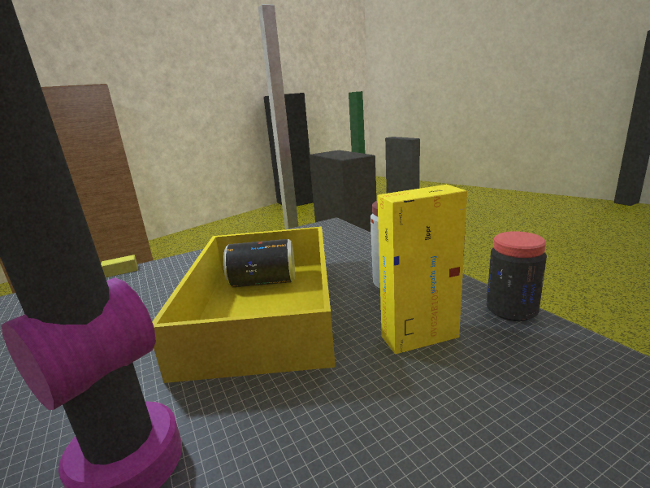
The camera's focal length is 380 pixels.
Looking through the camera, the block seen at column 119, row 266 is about seven hundred forty-six millimetres away.
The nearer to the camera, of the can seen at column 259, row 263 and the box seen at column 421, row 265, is the box.
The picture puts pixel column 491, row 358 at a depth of four hundred thirty-five millimetres.
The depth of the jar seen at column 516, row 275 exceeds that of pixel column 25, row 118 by two hundred forty-four millimetres.
